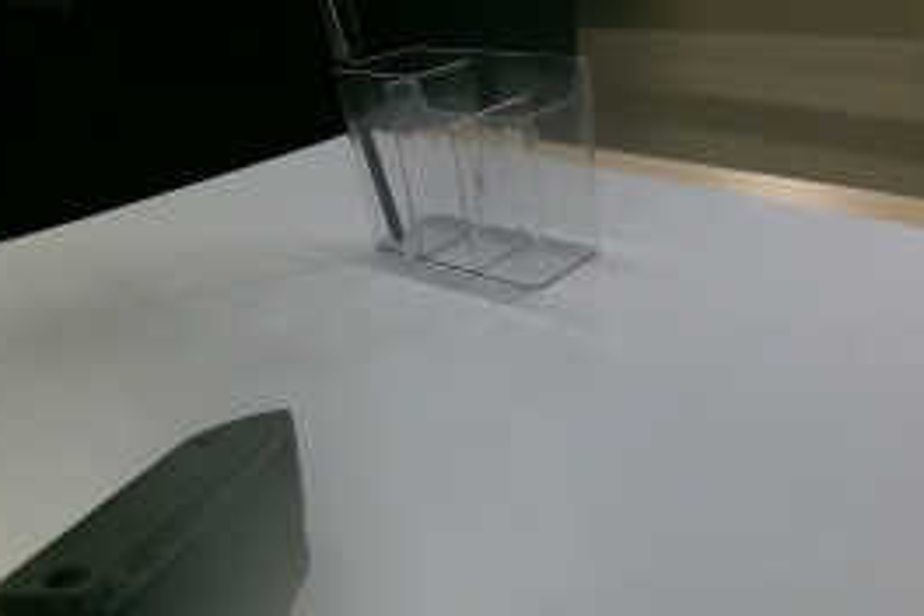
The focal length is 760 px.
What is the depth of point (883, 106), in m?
1.402
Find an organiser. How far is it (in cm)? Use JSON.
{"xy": [477, 166], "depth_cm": 36.1}
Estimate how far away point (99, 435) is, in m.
0.302
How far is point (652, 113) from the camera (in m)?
1.677
